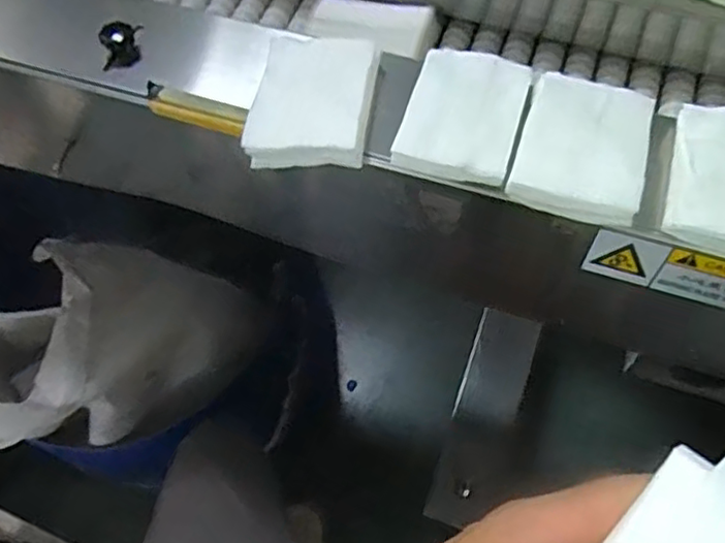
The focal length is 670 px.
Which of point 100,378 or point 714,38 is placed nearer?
point 714,38

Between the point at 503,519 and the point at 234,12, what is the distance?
0.51 metres

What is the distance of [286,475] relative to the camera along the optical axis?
1322 mm

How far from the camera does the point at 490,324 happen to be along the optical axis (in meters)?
1.16

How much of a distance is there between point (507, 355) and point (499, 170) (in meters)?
0.79

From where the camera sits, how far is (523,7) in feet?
1.89

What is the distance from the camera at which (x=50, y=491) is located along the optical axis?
4.331 ft

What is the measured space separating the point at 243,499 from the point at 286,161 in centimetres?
38.4

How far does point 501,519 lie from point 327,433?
3.741 ft

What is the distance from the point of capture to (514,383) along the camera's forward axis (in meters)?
1.16

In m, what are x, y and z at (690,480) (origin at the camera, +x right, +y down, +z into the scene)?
(0.103, 0.065, 0.210)

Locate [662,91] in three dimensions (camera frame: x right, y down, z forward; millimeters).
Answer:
(242, -145, 539)

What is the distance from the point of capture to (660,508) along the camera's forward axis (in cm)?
21.1

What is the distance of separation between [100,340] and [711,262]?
57.8 cm

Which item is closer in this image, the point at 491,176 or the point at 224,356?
the point at 491,176

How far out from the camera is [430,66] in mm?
444

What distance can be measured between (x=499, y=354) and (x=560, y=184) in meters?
0.79

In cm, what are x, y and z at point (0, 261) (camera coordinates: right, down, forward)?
(-58.0, -1.6, 107.3)

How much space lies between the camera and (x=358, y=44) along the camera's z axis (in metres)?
0.45

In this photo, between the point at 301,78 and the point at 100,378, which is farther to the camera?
the point at 100,378

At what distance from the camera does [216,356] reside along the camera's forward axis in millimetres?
921

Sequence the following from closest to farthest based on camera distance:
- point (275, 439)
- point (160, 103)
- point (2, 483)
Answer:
point (160, 103)
point (275, 439)
point (2, 483)

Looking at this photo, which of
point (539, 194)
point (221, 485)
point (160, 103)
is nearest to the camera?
point (539, 194)
